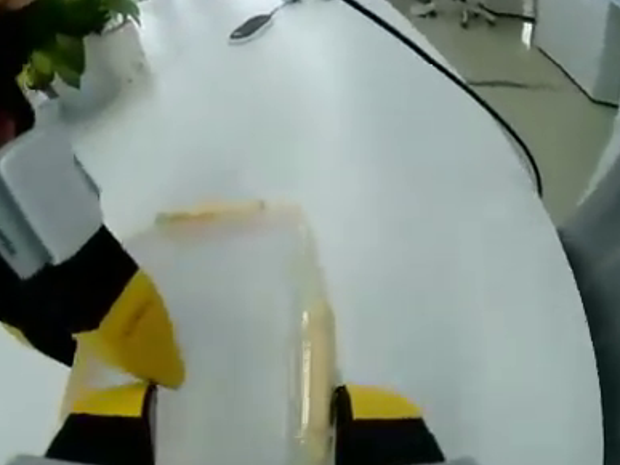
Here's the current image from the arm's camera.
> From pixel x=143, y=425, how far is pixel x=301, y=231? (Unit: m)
roughly 0.19 meters
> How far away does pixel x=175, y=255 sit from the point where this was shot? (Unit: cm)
roughly 25 centimeters
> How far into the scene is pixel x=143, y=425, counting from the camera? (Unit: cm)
roughly 7 centimeters
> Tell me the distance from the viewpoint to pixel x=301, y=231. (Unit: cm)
roughly 25 centimeters
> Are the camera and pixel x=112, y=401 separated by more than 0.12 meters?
no
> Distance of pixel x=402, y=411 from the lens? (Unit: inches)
roughly 3 inches
